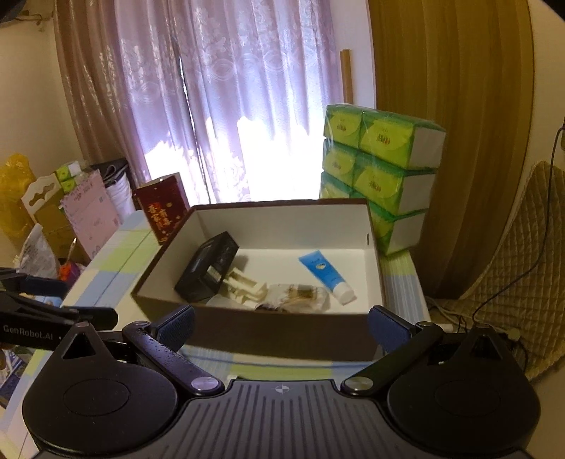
Q: closest to cam between pixel column 84, row 271 and pixel column 310, row 56?
A: pixel column 84, row 271
Q: How far does the camera sit from pixel column 410, row 71? Answer in cm. A rough figure will do.
A: 43
Q: depth of pixel column 444, row 55
Answer in cm. A rough figure will do.
A: 39
Q: Is pixel column 411, row 178 farther from the camera than pixel column 221, row 159, or is it the other way around?
A: pixel column 221, row 159
